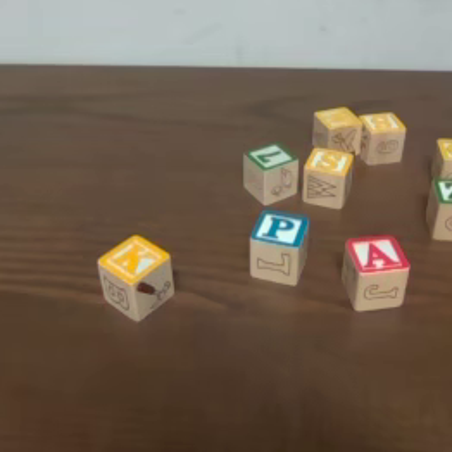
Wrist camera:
Question: Jaw opening for the cube at pixel (280, 232)? Give it in cm. Format: JSON
Answer: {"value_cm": 3.2}

Question: For this image, determine the depth of the cube at pixel (280, 232). Give it in cm. Format: JSON
Answer: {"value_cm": 33.3}

